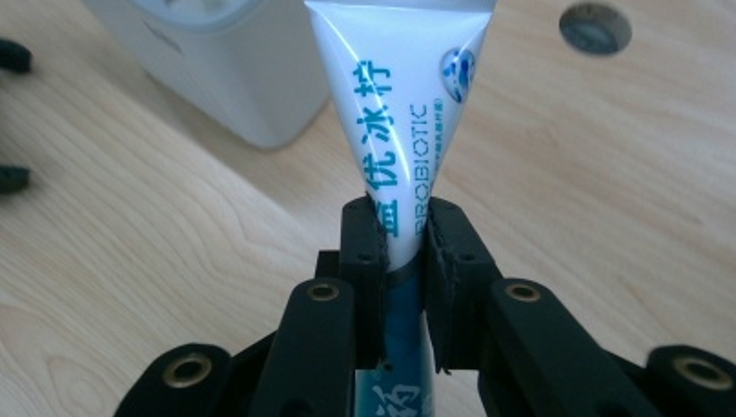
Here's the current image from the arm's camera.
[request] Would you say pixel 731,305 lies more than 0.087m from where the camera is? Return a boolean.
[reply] True
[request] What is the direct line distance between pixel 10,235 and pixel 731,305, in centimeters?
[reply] About 42.3cm
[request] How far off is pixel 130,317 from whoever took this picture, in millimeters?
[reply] About 224mm
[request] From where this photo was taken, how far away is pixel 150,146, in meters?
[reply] About 0.261m
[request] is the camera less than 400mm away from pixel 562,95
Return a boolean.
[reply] True
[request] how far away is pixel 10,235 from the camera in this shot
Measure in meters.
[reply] About 0.243m
